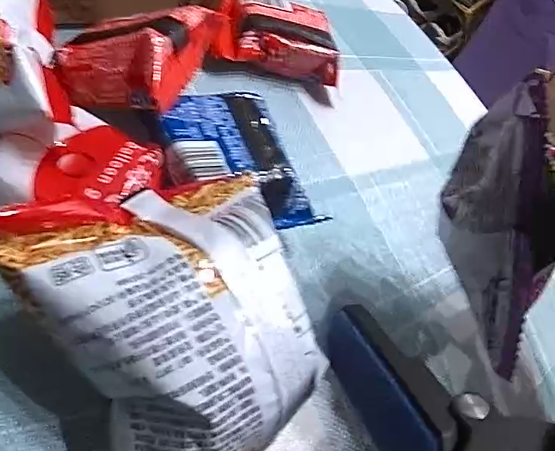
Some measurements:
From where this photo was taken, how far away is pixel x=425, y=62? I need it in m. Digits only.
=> 0.467
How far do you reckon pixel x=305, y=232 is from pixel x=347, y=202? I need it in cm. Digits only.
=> 4.4
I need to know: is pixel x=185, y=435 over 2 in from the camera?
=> Yep
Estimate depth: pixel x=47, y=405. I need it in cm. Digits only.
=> 15.4
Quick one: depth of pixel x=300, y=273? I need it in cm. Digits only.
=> 24.4
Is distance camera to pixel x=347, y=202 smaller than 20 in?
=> Yep
